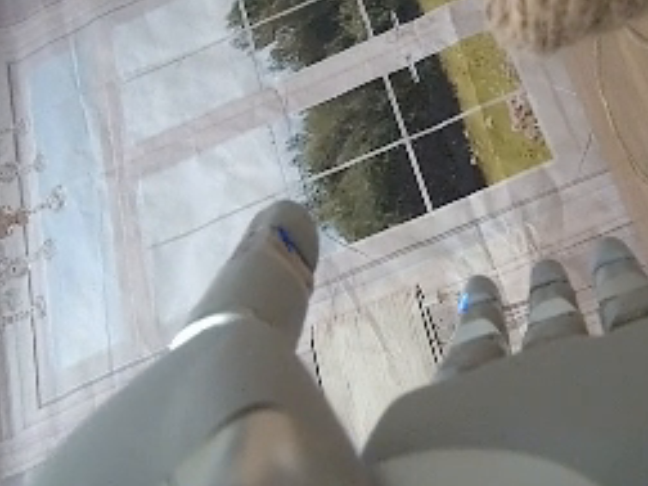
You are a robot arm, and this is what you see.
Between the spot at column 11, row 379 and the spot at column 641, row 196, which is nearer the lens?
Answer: The spot at column 641, row 196 sits closer.
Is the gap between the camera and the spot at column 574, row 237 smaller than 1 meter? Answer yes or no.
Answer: yes
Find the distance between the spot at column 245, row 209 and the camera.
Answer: That's 0.602 meters.
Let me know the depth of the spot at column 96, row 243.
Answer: That's 0.657 meters.
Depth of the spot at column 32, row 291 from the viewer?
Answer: Around 0.675 meters.
